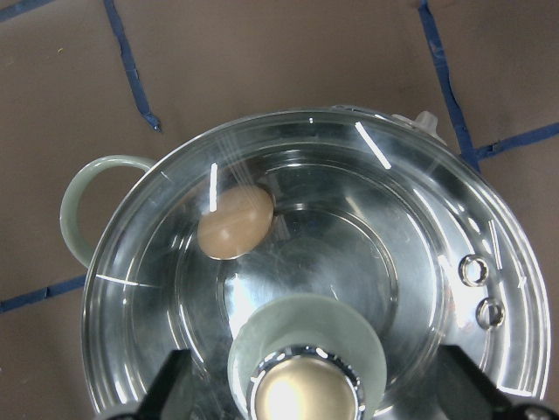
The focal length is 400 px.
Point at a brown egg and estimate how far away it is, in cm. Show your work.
Pixel: (230, 231)
Edges: (205, 253), (266, 192)
Span in the image = sqrt((266 - 205)^2 + (253 - 192)^2) = 86 px
True span ≈ 6.0 cm
Depth = focal length * true span / span in the image = 400 * 6.0 / 86 = 27.9 cm
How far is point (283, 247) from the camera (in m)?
0.30
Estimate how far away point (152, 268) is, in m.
0.25
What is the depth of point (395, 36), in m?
0.32
